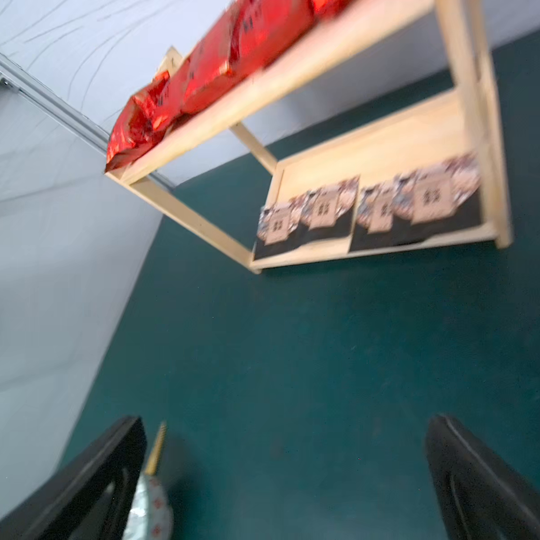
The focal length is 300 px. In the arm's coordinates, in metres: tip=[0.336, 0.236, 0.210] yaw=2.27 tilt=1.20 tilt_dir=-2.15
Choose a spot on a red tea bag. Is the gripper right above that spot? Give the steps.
Red tea bag: pixel (274, 21)
Spot straight below the gripper: (437, 478)
Gap right in the image: about 0.022 m (as if seen from straight overhead; perspective puts the point's pixel left of the landing spot)
Gap up in the image: about 0.194 m
Image right, in the arm's axes = (cos(yaw), sin(yaw)) = (cos(2.27), sin(2.27)) = (-0.644, 0.765)
Image up, in the arm's axes = (-sin(yaw), cos(yaw)) = (-0.765, -0.644)
Move = gap right * image right + gap up * image up = 0.022 * (-0.644, 0.765) + 0.194 * (-0.765, -0.644) = (-0.163, -0.108) m
Goal = tip + move = (0.336, 0.236) + (-0.163, -0.108) = (0.173, 0.128) m
Length of the move = sqrt((-0.163)^2 + (-0.108)^2) = 0.196 m
Lined up (within 0.02 m)? 0.196 >= 0.02, so no
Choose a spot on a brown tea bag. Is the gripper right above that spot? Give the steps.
Brown tea bag: pixel (433, 188)
Spot straight below the gripper: (437, 478)
Gap right in the image: about 0.068 m
Gap up in the image: about 0.224 m
Image right, in the arm's axes = (cos(yaw), sin(yaw)) = (cos(2.27), sin(2.27)) = (-0.644, 0.765)
Image up, in the arm's axes = (-sin(yaw), cos(yaw)) = (-0.765, -0.644)
Move = gap right * image right + gap up * image up = 0.068 * (-0.644, 0.765) + 0.224 * (-0.765, -0.644) = (-0.215, -0.092) m
Goal = tip + move = (0.336, 0.236) + (-0.215, -0.092) = (0.121, 0.144) m
Length of the move = sqrt((-0.215)^2 + (-0.092)^2) = 0.234 m
Lined up (within 0.02 m)? 0.234 >= 0.02, so no
